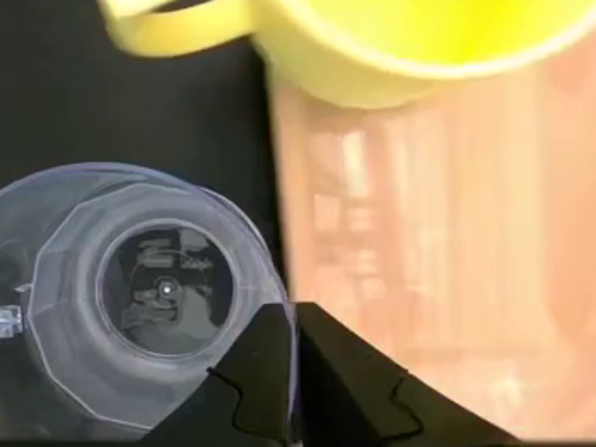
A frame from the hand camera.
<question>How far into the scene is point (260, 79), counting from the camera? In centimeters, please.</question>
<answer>The camera is 23.2 cm from point (260, 79).</answer>
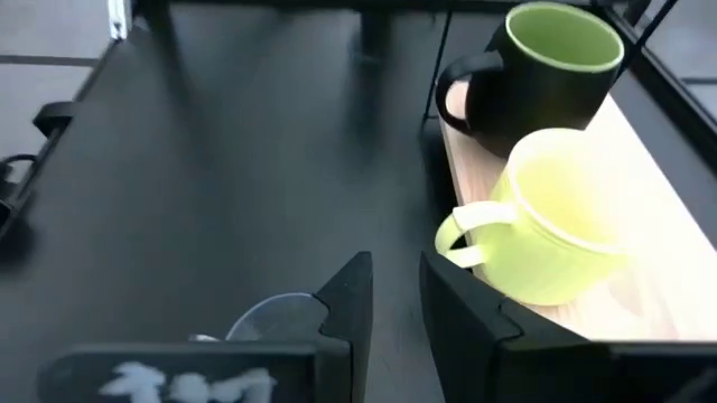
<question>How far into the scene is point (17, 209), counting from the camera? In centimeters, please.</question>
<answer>The camera is 30.4 cm from point (17, 209).</answer>
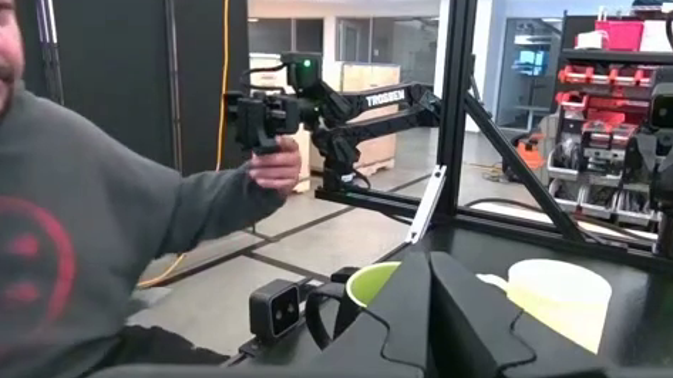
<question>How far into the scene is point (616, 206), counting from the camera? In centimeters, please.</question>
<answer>The camera is 191.9 cm from point (616, 206).</answer>
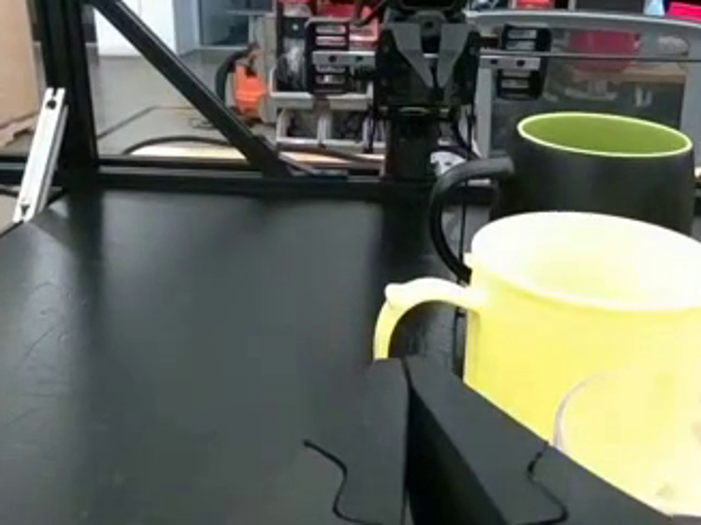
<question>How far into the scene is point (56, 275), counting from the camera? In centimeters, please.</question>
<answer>The camera is 51.1 cm from point (56, 275).</answer>
